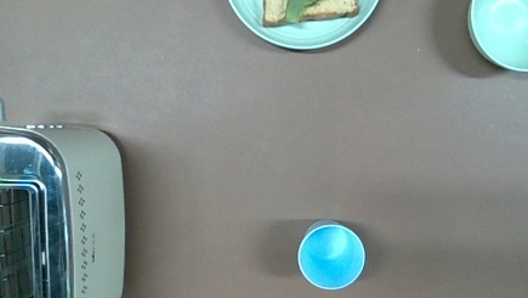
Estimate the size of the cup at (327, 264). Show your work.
Actual size ≈ 8.4 cm
Edges: (316, 286), (346, 227)
Size in the image = √((346 - 316)² + (286 - 227)²) = 66 px
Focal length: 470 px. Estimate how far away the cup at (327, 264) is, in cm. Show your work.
Depth = focal length · actual size / size in the image = 470 · 8.4 / 66 = 59.8 cm
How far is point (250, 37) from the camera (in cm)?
59.4
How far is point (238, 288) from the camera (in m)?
0.639
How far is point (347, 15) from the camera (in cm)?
57.4
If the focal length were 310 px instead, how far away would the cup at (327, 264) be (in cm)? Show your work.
Depth = focal length · actual size / size in the image = 310 · 8.4 / 66 = 39.5 cm
